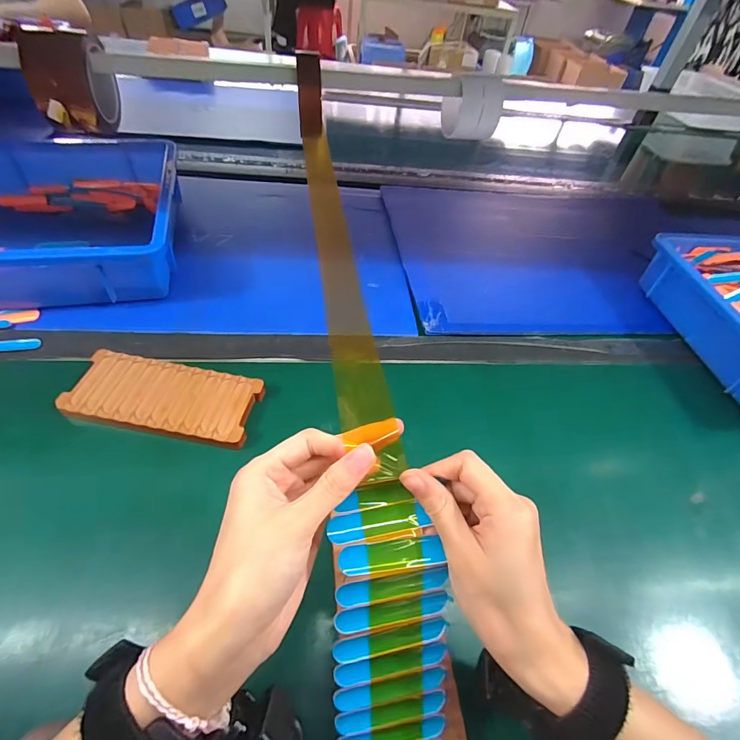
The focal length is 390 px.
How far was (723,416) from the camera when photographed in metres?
0.46

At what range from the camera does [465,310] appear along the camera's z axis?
1.744 feet

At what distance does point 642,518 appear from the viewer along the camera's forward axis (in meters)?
0.38

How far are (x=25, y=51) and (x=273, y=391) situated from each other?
470mm

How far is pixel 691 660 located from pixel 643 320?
422 millimetres

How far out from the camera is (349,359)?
24.2 centimetres

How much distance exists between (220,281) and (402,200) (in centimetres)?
35.9

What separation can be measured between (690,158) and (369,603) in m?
1.82

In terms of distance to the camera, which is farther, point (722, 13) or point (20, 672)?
point (722, 13)

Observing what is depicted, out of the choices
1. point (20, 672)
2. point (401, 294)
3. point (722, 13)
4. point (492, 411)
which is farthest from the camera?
point (722, 13)

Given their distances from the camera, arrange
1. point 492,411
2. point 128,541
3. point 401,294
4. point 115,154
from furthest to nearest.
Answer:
1. point 115,154
2. point 401,294
3. point 492,411
4. point 128,541

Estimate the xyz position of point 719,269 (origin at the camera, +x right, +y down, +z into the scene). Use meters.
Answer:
(0.468, -0.134, 0.528)

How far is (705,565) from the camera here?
35.2cm

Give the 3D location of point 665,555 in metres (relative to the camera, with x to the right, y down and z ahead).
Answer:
(0.268, 0.168, 0.356)

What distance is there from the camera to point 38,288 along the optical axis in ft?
1.45

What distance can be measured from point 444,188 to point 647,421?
54.6cm

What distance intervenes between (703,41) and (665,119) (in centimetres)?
60.2

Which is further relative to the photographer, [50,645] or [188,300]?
[188,300]

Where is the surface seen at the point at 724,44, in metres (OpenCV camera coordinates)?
(1.372, -1.261, 1.524)

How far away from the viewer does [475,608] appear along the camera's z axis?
0.627 ft

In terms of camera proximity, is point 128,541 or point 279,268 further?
point 279,268

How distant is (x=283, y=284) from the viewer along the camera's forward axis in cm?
52.3

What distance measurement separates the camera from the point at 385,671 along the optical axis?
0.694 feet
